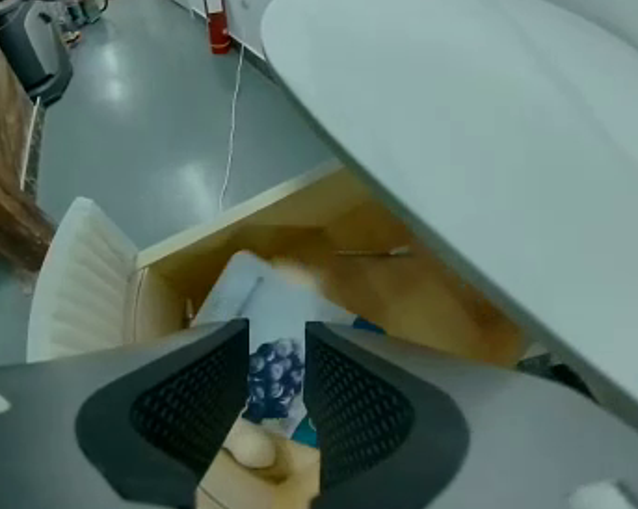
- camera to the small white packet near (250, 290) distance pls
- about 233 millimeters
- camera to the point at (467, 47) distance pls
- about 134 millimeters
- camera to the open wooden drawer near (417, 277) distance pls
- about 306 millimeters
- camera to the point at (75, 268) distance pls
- about 131 millimeters
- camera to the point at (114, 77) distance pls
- about 1304 millimeters
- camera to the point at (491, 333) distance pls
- about 280 millimeters
